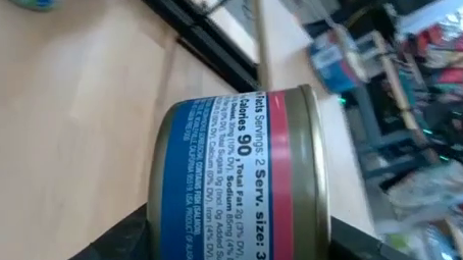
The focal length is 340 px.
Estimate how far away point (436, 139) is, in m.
2.880
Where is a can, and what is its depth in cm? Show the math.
Pixel: (240, 205)
Edge pixels: (148, 216), (328, 216)
Span in pixels = 328 − 148 = 180 px
Physical span ≈ 4.3 cm
Distance from the camera = focal length × physical span / span in pixels = 340 × 4.3 / 180 = 8.1 cm
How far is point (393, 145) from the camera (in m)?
2.929
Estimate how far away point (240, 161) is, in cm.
8.1
